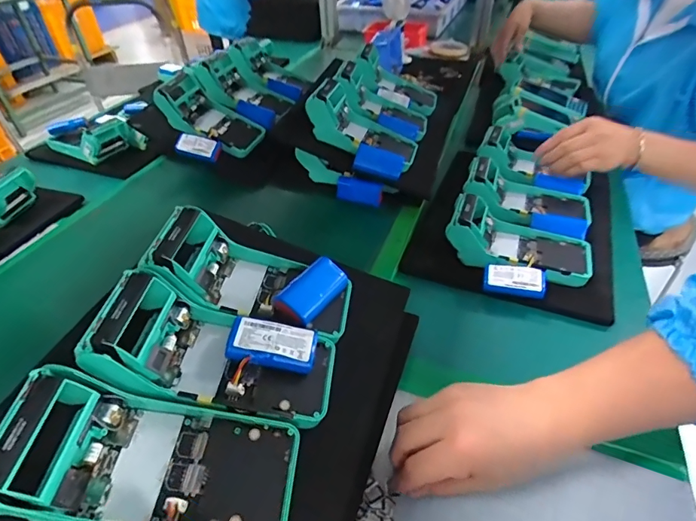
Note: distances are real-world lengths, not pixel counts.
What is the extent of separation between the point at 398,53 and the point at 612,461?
0.950 meters

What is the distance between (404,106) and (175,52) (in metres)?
1.684

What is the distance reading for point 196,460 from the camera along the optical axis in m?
0.277

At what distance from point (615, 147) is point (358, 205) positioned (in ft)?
1.201

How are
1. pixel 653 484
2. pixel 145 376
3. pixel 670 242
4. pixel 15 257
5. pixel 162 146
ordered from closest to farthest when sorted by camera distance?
pixel 145 376
pixel 653 484
pixel 15 257
pixel 162 146
pixel 670 242

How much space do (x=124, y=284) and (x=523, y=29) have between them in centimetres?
106.3

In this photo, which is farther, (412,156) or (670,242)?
(670,242)

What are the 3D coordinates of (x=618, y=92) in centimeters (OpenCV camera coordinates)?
(49.8, -31.0, 77.5)

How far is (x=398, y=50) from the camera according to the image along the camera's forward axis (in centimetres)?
100.6

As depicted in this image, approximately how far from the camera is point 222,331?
341mm

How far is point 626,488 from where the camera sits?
328 millimetres

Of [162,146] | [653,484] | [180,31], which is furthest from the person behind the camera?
[180,31]

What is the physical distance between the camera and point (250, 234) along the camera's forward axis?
44.8cm

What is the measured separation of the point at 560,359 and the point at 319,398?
0.273 meters

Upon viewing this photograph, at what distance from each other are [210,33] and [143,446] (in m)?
1.637

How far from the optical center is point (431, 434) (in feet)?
1.015

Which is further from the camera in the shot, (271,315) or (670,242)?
(670,242)

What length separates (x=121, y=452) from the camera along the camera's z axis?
0.274m

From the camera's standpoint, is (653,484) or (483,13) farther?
(483,13)

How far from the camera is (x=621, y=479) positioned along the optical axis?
1.087 feet

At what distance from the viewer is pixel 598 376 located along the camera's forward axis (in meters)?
0.322

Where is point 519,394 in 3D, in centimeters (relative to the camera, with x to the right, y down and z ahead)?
(13.2, 10.3, 32.4)

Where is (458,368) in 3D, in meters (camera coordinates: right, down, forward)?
(0.115, 0.112, 0.437)
